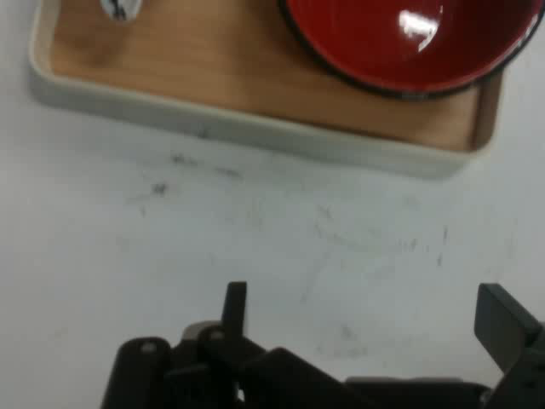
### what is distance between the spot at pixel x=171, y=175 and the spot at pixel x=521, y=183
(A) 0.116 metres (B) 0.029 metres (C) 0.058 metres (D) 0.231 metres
D

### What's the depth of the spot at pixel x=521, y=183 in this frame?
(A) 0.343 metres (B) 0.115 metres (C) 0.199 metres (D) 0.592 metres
A

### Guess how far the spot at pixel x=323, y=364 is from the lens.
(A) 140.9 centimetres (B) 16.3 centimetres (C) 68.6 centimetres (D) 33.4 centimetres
D

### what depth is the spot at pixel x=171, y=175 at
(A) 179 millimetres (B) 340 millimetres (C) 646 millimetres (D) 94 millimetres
B

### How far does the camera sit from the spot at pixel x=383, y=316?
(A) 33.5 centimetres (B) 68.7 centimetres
A

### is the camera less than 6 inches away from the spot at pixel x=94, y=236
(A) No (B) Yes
A

